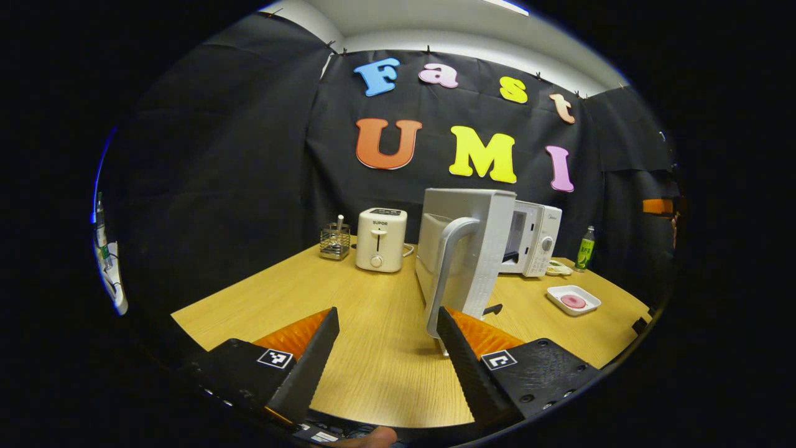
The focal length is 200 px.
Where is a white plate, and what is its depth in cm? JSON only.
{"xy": [556, 291], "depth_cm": 38.3}
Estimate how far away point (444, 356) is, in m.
0.219
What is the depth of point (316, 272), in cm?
46.0
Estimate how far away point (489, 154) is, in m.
0.853
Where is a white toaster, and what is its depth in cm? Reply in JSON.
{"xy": [382, 221], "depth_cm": 48.5}
